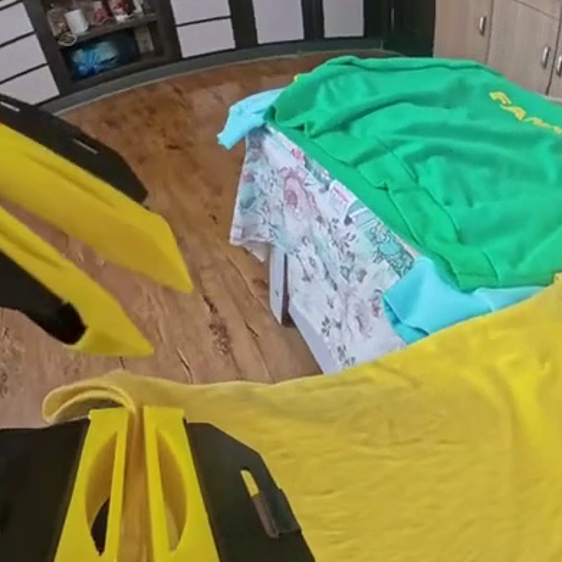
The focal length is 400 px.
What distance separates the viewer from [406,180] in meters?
0.567

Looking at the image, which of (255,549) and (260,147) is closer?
(255,549)

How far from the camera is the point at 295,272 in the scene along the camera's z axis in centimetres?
84.8

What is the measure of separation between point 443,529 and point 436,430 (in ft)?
0.238

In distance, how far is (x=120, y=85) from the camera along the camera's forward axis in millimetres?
2410

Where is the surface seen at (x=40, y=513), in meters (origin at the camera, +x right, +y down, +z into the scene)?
(-0.045, 0.044, 0.059)

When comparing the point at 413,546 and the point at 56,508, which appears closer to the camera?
the point at 56,508

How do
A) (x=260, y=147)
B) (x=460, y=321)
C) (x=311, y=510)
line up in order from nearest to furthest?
(x=311, y=510)
(x=460, y=321)
(x=260, y=147)

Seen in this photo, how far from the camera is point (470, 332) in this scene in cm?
36.7

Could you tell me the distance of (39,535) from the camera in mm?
54

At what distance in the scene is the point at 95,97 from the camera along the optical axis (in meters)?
2.367

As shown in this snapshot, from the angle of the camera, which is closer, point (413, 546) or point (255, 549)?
point (255, 549)

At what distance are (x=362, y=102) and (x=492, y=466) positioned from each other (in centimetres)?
55.9

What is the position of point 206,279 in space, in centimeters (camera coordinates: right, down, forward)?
(-22.4, -0.8, 123.8)

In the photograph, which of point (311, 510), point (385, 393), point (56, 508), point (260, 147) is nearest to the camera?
point (56, 508)

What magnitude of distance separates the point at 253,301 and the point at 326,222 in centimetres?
56.7

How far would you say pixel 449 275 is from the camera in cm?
42.3

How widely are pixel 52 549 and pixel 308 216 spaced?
678mm

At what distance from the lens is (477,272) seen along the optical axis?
425 millimetres

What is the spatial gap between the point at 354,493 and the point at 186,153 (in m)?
1.753

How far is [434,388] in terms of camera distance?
0.319 metres

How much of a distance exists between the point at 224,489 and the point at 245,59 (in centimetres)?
304.9

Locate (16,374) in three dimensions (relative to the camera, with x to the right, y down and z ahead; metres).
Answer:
(-0.748, 0.234, 0.957)
